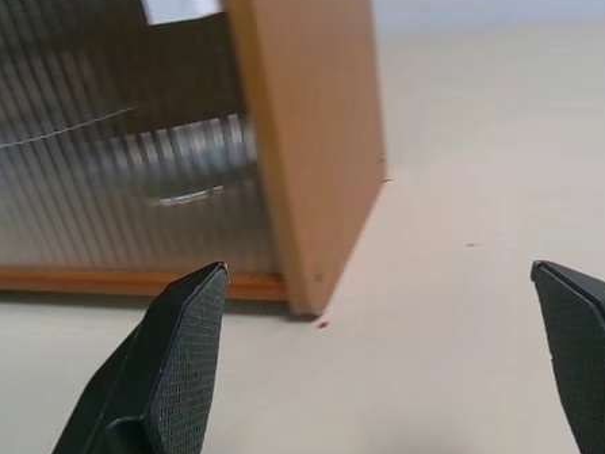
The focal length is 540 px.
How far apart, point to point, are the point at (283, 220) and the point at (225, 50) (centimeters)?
Best guess: 6.4 cm.
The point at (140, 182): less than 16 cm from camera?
nope
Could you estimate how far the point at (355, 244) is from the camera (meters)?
It's about 0.281 m away.
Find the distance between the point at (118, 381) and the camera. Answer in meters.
It's about 0.072 m away.
